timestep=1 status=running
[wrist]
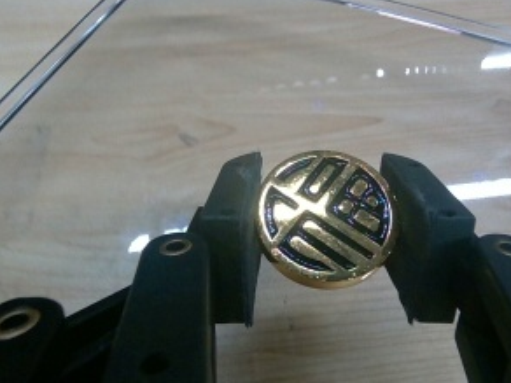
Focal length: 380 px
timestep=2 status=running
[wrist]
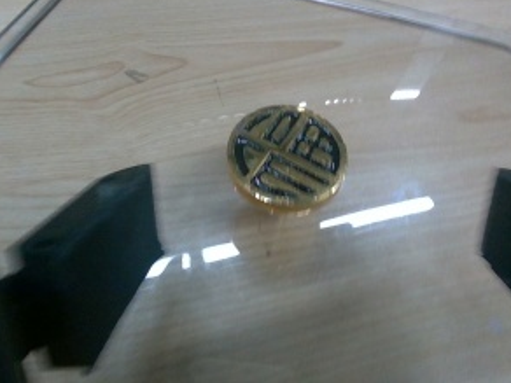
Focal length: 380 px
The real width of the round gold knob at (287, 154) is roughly 1.3 in.
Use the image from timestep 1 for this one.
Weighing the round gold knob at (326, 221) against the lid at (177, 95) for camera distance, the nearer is the round gold knob.
